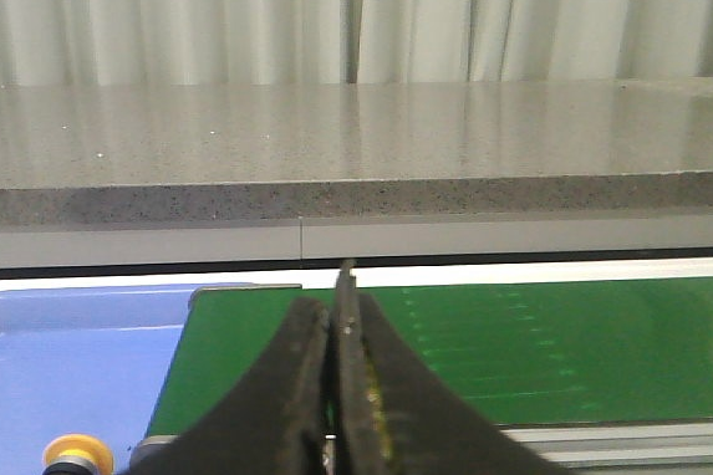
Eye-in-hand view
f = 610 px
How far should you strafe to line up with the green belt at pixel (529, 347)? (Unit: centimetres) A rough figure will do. Right: 12 centimetres
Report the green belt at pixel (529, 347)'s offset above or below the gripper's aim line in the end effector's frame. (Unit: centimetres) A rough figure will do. Down: 14 centimetres
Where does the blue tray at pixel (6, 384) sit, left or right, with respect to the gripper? Left
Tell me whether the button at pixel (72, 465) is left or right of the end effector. Left
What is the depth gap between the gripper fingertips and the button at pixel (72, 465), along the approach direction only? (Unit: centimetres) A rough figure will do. 16 centimetres
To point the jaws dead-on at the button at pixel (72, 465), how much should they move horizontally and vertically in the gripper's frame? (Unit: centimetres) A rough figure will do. Left: 13 centimetres; down: 18 centimetres
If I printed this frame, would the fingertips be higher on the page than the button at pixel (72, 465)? Yes
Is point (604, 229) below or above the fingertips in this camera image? Above
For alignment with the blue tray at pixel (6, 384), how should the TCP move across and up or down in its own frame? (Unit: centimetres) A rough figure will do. Left: 22 centimetres; down: 21 centimetres
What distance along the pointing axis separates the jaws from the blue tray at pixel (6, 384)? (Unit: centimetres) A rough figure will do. 27 centimetres
